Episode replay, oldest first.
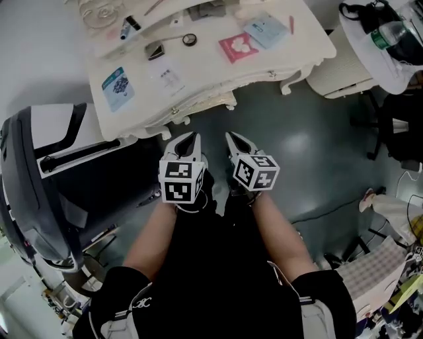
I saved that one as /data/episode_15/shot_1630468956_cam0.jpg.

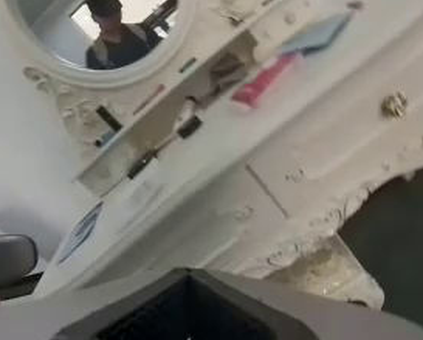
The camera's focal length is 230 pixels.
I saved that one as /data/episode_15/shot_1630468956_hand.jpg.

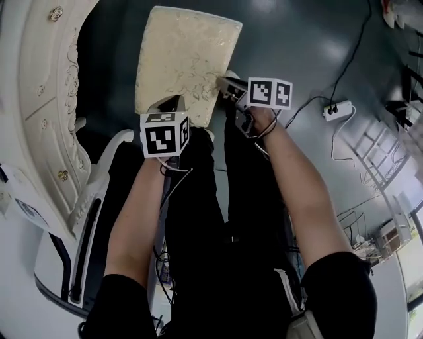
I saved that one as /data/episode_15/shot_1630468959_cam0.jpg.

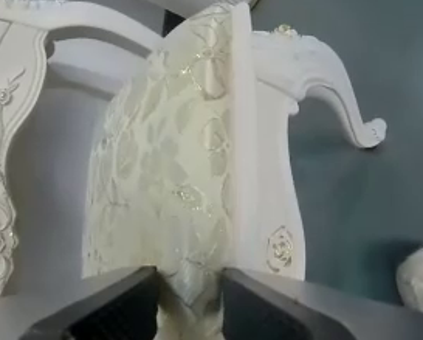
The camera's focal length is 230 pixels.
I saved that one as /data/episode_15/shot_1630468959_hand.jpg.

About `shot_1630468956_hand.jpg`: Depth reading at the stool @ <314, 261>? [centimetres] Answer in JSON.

{"value_cm": 46}

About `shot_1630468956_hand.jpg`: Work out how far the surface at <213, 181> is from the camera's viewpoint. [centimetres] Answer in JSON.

{"value_cm": 28}

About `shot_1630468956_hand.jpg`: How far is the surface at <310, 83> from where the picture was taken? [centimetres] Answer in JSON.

{"value_cm": 26}

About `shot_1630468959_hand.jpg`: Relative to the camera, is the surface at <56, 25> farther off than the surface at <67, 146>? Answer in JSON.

{"value": false}

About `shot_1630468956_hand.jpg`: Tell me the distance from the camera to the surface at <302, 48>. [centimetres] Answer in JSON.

{"value_cm": 32}

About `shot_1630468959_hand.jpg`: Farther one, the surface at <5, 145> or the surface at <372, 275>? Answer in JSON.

{"value": "surface at <372, 275>"}

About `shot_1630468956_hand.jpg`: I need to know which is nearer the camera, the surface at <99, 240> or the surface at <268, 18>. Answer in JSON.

{"value": "surface at <99, 240>"}

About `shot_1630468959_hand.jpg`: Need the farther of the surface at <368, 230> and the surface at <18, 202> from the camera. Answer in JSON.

{"value": "surface at <18, 202>"}

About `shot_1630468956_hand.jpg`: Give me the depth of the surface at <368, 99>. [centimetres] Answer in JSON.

{"value_cm": 27}

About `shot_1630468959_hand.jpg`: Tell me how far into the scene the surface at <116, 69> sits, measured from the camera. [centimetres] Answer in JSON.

{"value_cm": 85}

